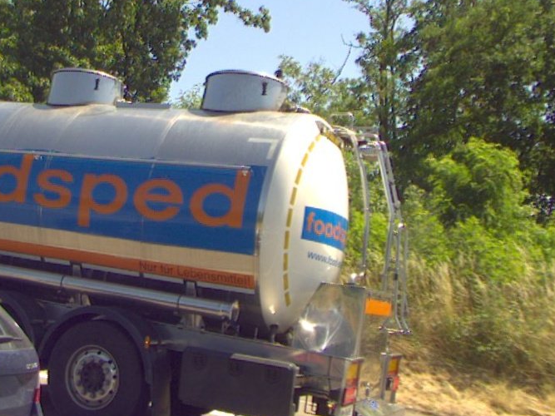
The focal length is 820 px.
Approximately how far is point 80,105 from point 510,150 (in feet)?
47.6

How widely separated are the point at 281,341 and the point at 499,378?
7597 millimetres

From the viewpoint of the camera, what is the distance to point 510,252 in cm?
2039

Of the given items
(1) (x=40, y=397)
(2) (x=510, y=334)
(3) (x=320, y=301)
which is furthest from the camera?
(2) (x=510, y=334)

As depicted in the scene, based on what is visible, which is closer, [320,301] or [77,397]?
[77,397]

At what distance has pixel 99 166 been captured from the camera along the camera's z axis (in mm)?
8060

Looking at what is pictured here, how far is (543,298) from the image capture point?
52.8 feet

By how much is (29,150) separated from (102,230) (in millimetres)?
1280

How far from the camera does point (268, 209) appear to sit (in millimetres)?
7433

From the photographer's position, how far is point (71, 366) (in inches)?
126

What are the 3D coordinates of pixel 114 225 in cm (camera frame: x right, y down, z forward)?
(-159, 15, 791)

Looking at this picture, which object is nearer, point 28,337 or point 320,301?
point 28,337

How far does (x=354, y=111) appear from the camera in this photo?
823cm

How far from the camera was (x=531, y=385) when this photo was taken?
14.5 meters

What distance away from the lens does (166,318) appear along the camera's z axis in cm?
842

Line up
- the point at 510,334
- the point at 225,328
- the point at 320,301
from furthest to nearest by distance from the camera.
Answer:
the point at 510,334 > the point at 225,328 > the point at 320,301

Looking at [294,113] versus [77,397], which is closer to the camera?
[77,397]

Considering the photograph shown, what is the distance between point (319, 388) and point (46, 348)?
412 centimetres

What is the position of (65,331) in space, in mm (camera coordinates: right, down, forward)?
(-866, 489, 3280)

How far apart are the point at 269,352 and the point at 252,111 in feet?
7.47

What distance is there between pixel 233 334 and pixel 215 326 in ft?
0.84

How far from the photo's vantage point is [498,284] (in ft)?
49.4

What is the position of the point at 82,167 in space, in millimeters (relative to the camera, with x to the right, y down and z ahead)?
(-1940, -400, 8098)
